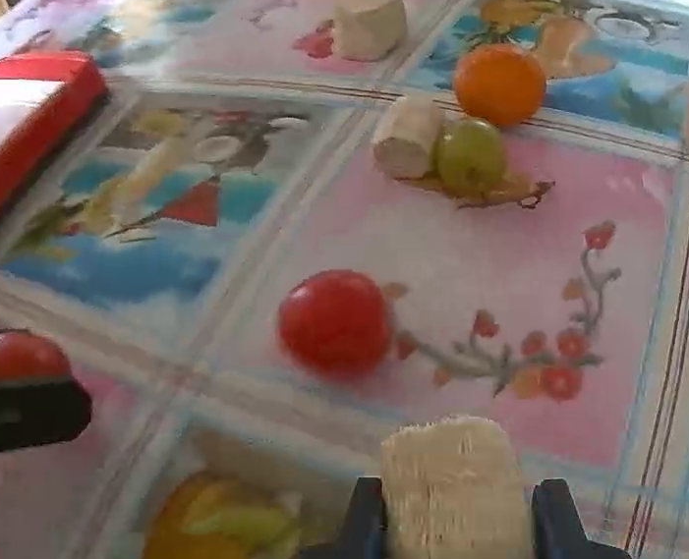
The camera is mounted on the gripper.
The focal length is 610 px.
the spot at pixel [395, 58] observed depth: 28.1 centimeters
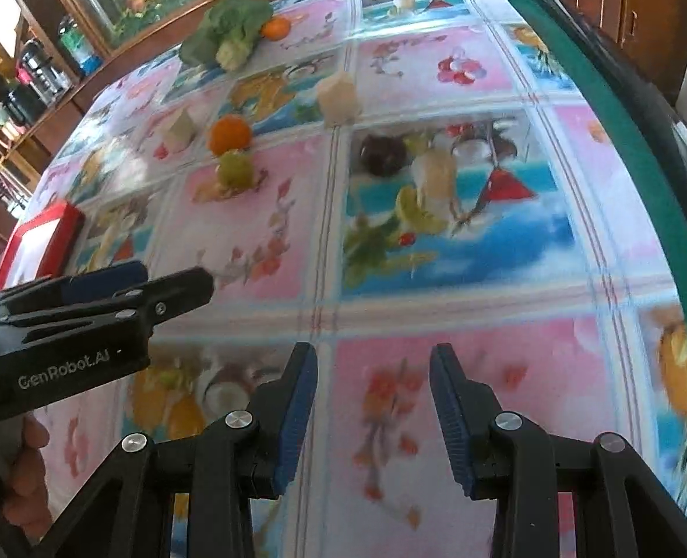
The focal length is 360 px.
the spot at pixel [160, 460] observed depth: 6.9 centimeters
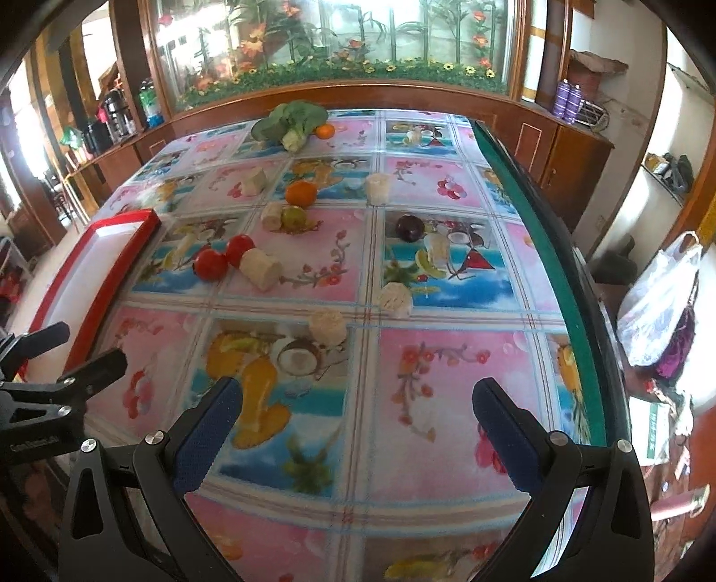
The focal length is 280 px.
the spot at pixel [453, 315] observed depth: 22.0 centimeters
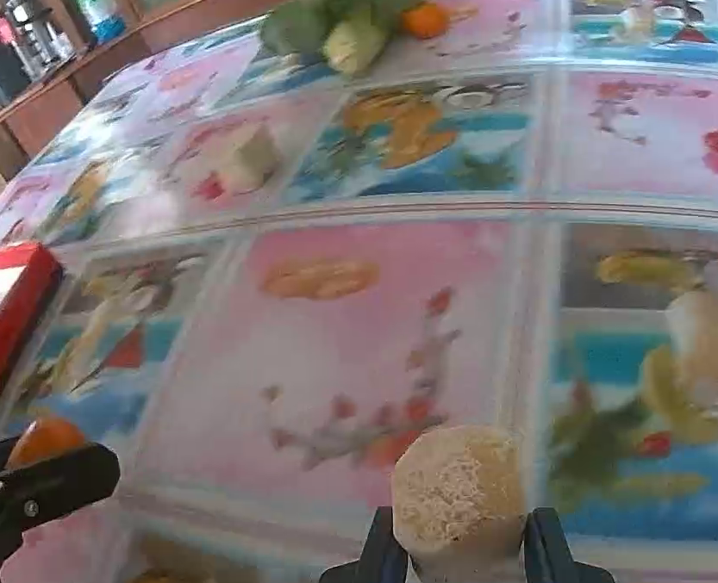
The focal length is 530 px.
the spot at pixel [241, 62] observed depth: 47.8 centimeters
